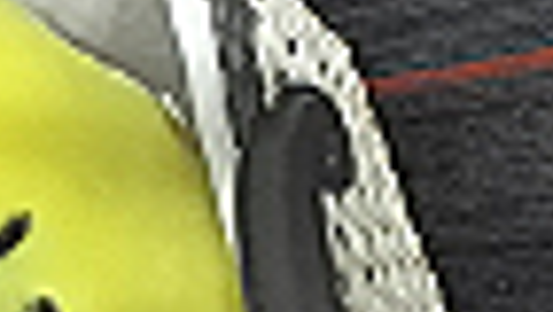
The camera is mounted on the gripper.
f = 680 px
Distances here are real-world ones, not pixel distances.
Straight-line distance, point <494, 35> to point <479, 50>? Tell me briefly.
Answer:
Roughly 0.9 cm.
How far does the camera sit from point <533, 128>? Tell me briefly.
Answer:
Somewhere near 28.5 cm.
Roughly how far is point <533, 128> from point <432, 3> in the actual scene? Tell me briefly.
Answer:
Straight line: 6.9 cm.
the depth at point <432, 3>? Answer in a sentence.
Answer:
The depth is 30.6 cm.
Camera-to-point <479, 50> range? Tell me briefly.
Answer:
Around 29.6 cm.
How far does point <494, 35> lie from the point of view of this shot? Tell me briefly.
Answer:
Looks like 29.5 cm.
Between point <471, 175> and point <455, 284>, what's the distance? Tell me briefly.
Answer:
About 4.6 cm.
